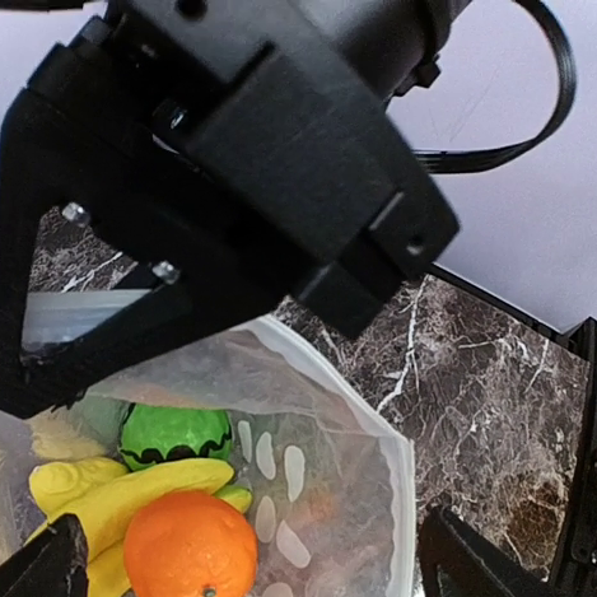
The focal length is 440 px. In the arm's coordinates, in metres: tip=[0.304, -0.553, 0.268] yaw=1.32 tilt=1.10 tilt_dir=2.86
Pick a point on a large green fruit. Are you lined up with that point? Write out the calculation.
Large green fruit: at (155, 433)
Going straight down, the gripper lands at: (238, 583)
Offset right in the image ≈ -0.053 m
Offset up in the image ≈ 0.087 m
Image right, in the arm's axes = (cos(yaw), sin(yaw)) = (cos(1.32), sin(1.32)) = (0.248, 0.969)
Image up, in the arm's axes = (-sin(yaw), cos(yaw)) = (-0.969, 0.248)
Move = offset right × image right + offset up × image up = -0.053 × (0.248, 0.969) + 0.087 × (-0.969, 0.248) = (-0.097, -0.030) m
Goal = tip + move = (0.304, -0.553) + (-0.097, -0.030) = (0.207, -0.583) m
Length of the move = √((-0.097)² + (-0.030)²) = 0.102 m
Lined up (within 0.02 m)? 0.102 ≥ 0.02, so no
